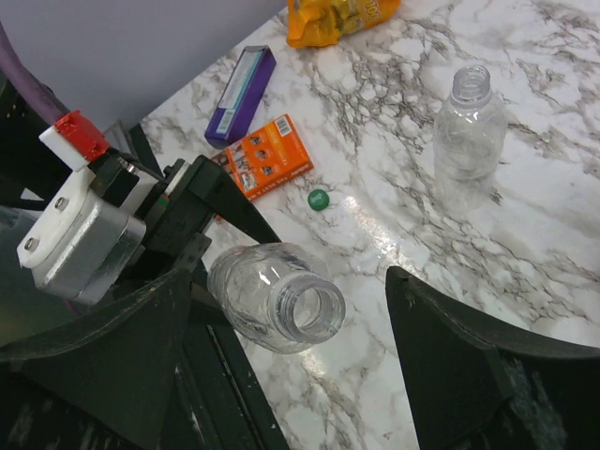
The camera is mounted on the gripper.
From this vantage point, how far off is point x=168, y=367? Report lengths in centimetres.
around 12.2 centimetres
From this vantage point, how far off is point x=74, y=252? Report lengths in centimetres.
around 13.9 centimetres
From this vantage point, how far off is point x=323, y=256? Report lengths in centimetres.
around 50.1 centimetres
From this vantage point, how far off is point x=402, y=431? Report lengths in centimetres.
around 40.0 centimetres
